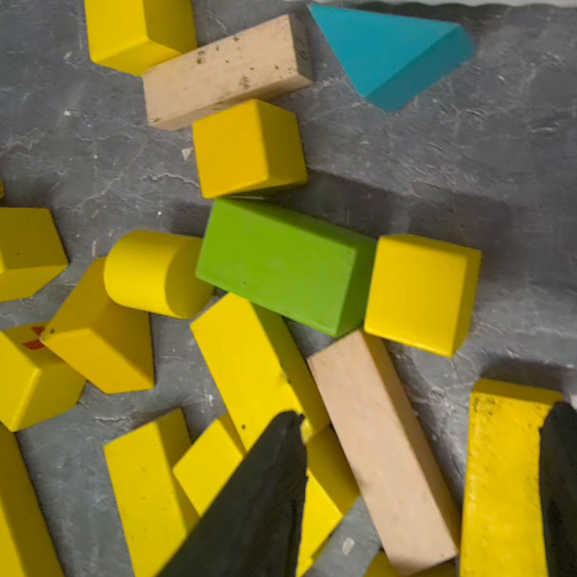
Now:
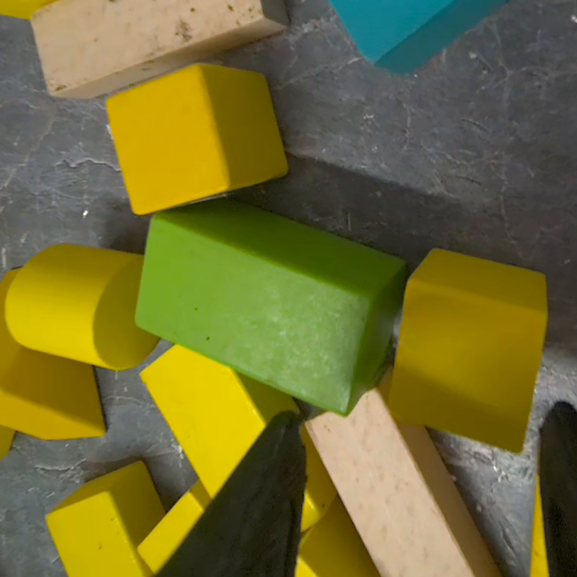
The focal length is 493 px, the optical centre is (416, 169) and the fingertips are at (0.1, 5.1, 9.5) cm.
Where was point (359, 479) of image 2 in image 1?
[343, 400]
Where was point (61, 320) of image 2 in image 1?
[141, 279]
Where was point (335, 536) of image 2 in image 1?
[325, 447]
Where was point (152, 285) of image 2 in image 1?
[211, 248]
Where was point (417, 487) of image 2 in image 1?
[386, 407]
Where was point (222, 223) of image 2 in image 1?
[261, 208]
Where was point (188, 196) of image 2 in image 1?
[242, 183]
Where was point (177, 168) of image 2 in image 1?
[235, 165]
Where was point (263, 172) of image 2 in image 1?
[291, 177]
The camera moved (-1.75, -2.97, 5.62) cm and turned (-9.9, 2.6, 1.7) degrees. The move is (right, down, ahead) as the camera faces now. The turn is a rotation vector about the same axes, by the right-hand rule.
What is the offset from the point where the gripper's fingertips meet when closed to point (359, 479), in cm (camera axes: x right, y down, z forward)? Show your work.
Match in image 1: (343, 400)
Lens distortion: small
Without the rotation = (343, 400) rotated by (9.9, -2.6, -1.7) degrees = (331, 306)
Parallax in y = 306 - 479 = -173 px
Pixels from centre = 306 - 169 = 137 px
Depth = (focal length * move down - pixels from centre * move ahead) / parallax = (493 * (-2.97) - 137 * 5.62) / (-173) = (-1464.21 - 769.94) / (-173) = -2234.15 / (-173) = 12.9 cm
Right of the camera ≈ -1.5 cm
Down from the camera ≈ 7.6 cm
Offset = (right, down, depth) - fingertips = (-1.5, 7.6, 12.9) - (0.1, 5.1, 9.5) = (-1.6, 2.5, 3.4) cm
If I closed now, would that point be between the fingertips? no
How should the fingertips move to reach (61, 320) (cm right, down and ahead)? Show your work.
Match in image 1: (141, 279)
Lens distortion: small
Without the rotation = (141, 279) rotated by (9.9, -2.6, -1.7) degrees = (120, 202)
Parallax in y = 202 - 320 = -118 px
Pixels from centre = 202 - 169 = 33 px
Depth = (focal length * move down - pixels from centre * move ahead) / parallax = (493 * (-2.97) - 33 * 5.62) / (-118) = (-1464.21 - 185.46) / (-118) = -1649.67 / (-118) = 14.0 cm
Right of the camera ≈ -10.1 cm
Down from the camera ≈ 4.0 cm
Offset = (right, down, depth) - fingertips = (-10.1, 4.0, 14.0) - (0.1, 5.1, 9.5) = (-10.2, -1.1, 4.5) cm
If I closed now, would that point be between the fingertips? no
